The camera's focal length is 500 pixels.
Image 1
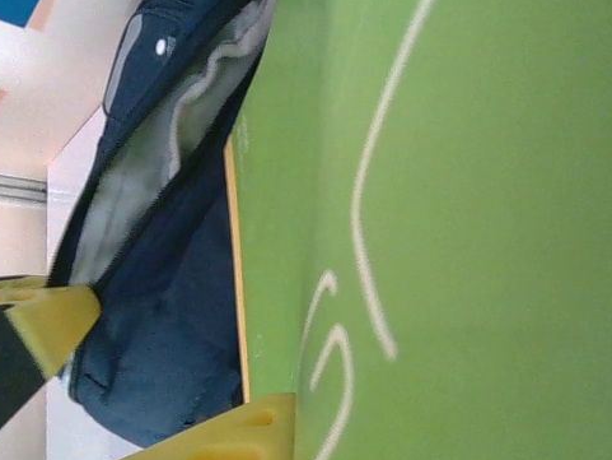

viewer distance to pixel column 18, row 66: 60.7 cm
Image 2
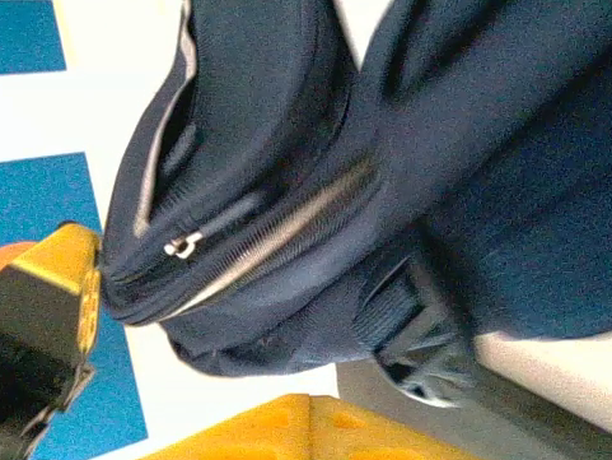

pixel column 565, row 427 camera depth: 19.6 cm
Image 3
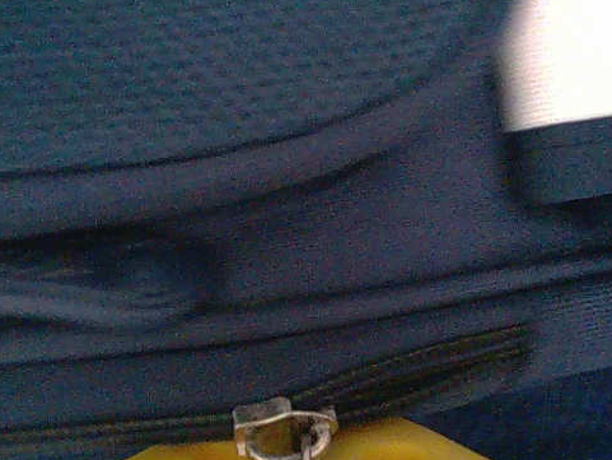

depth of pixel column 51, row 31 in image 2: 66.8 cm
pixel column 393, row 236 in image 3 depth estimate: 7.0 cm
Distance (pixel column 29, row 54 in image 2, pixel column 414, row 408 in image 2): 65.9 cm
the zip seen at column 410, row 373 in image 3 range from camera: 7.4 cm
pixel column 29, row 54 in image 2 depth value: 65.6 cm
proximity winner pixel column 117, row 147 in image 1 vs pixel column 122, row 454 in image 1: pixel column 117, row 147 in image 1
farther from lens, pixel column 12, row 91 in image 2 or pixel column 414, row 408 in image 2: pixel column 12, row 91 in image 2
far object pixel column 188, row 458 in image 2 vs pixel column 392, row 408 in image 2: pixel column 392, row 408 in image 2
